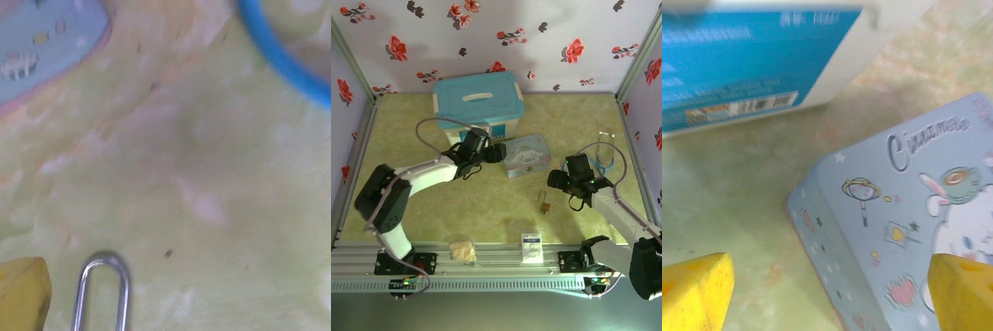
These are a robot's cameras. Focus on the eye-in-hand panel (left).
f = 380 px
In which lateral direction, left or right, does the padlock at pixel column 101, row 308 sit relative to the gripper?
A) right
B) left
B

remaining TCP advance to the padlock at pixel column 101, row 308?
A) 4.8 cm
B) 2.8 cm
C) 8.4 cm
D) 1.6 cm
A

